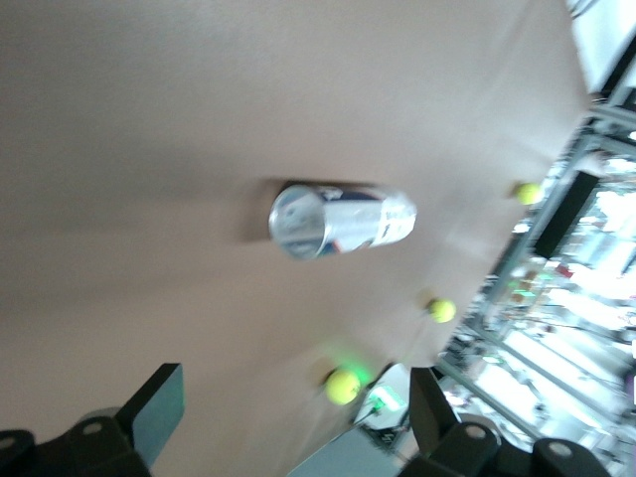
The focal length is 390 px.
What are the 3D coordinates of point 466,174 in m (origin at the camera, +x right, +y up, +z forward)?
(0.304, 0.143, 0.802)

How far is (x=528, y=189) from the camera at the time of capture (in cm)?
117.9

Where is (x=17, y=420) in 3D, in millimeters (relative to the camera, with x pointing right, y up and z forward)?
(-250, -147, 315)

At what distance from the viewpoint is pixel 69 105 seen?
0.23 m

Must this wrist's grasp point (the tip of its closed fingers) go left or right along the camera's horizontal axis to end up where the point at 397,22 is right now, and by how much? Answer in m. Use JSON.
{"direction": "right", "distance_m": 0.091}

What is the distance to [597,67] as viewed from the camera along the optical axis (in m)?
1.18

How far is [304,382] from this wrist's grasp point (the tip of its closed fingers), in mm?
589

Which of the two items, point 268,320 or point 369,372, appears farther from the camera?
point 369,372

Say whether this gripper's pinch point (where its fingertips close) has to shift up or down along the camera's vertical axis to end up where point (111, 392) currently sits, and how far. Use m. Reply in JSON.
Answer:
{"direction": "down", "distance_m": 0.084}

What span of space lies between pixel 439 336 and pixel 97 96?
147.5 cm

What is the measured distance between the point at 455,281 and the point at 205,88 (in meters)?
1.09

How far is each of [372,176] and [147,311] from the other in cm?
32.8

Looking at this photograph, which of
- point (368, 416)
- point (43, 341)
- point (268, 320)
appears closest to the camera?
point (43, 341)

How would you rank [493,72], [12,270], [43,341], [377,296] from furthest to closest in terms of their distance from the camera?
[377,296]
[493,72]
[43,341]
[12,270]

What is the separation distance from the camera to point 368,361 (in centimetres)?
95.3

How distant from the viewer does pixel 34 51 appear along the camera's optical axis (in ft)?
0.68

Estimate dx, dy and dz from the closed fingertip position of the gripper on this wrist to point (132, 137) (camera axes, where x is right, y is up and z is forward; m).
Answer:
(-0.122, 0.136, 0.104)

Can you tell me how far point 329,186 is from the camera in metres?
0.47

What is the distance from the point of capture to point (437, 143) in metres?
0.63

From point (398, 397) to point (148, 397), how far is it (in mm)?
1175

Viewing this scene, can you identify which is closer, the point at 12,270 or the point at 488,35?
the point at 12,270

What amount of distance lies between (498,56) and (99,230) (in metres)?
0.64

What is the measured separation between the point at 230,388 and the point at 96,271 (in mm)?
299

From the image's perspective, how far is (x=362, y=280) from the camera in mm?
679

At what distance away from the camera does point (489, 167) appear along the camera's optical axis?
2.935 feet

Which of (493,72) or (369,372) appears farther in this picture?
(369,372)

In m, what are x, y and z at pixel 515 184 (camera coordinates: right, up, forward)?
(0.591, 0.178, 1.166)
